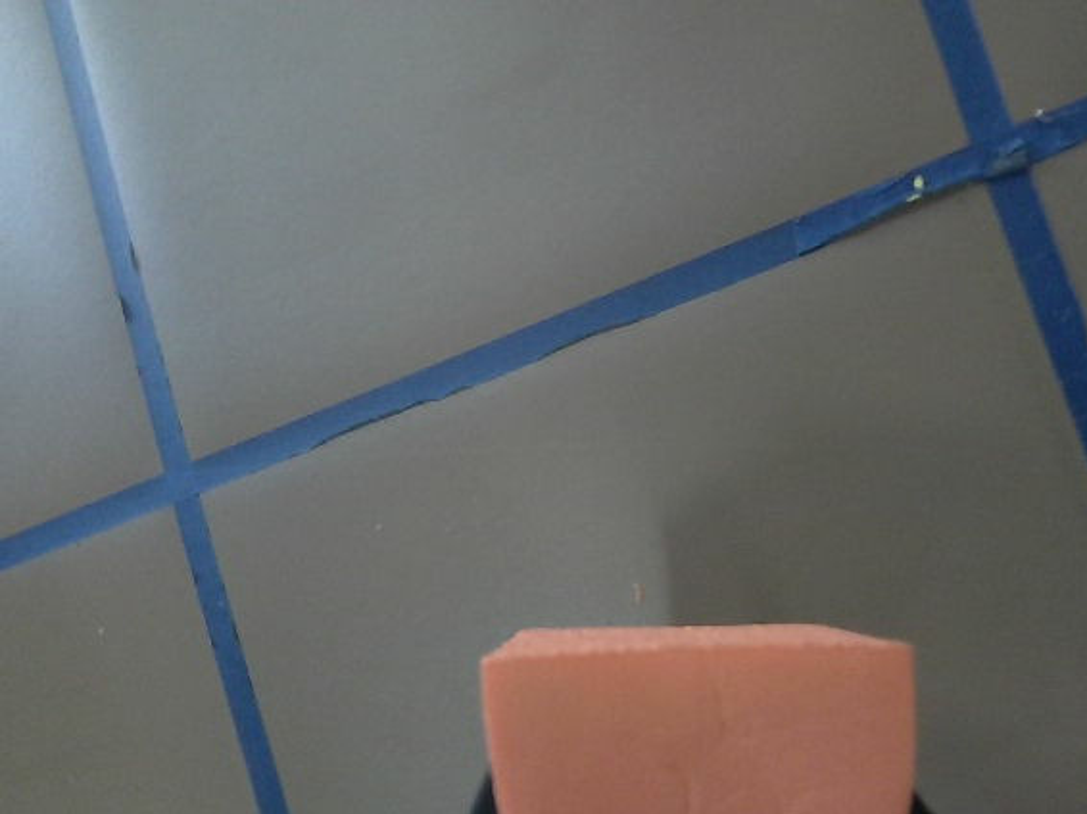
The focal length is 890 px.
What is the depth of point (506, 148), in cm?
24.4
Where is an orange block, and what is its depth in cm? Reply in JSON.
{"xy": [688, 772], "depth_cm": 12.6}
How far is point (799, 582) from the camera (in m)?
0.220
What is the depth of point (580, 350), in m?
0.237
